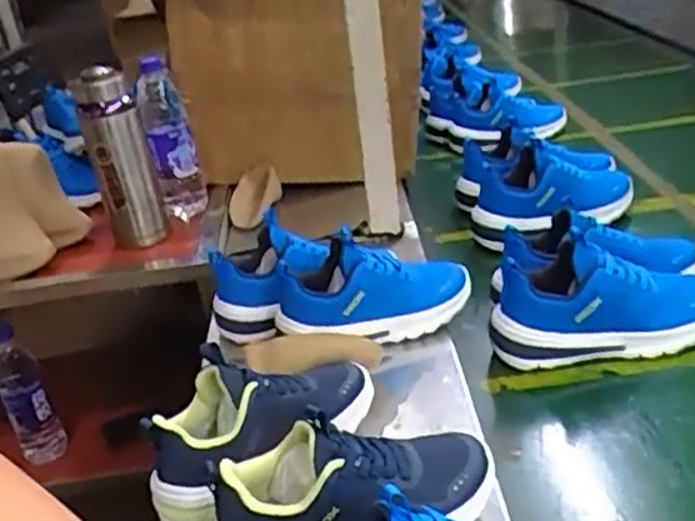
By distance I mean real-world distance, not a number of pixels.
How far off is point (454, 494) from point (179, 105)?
0.72 metres

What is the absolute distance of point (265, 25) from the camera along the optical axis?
1.05m

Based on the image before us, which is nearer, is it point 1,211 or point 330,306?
point 330,306

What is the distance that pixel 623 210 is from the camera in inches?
45.67

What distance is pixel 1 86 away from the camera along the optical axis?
1799 mm

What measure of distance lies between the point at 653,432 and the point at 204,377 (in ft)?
1.32

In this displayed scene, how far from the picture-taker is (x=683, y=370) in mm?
768

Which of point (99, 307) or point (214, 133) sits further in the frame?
point (99, 307)

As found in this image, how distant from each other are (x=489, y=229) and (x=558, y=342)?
28.4 cm

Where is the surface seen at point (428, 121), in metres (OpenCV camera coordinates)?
(0.152, -0.261, 1.415)

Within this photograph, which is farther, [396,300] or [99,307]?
[99,307]

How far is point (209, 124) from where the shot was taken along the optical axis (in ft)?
3.68

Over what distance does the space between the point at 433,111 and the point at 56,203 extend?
2.249 ft

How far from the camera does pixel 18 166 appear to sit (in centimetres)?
99.3

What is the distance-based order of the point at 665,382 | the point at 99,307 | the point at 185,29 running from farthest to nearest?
1. the point at 99,307
2. the point at 185,29
3. the point at 665,382

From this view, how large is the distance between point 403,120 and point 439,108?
192 mm

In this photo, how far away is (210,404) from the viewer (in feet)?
2.01

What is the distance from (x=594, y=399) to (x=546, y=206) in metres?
0.31

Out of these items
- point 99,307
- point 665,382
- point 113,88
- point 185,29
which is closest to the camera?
point 665,382

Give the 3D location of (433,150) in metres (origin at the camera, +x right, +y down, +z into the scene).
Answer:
(0.166, -0.213, 1.457)

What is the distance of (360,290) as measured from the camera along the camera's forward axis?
2.512 feet

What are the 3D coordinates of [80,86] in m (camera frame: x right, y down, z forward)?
(-0.334, -0.217, 0.948)

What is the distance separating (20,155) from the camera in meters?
1.01
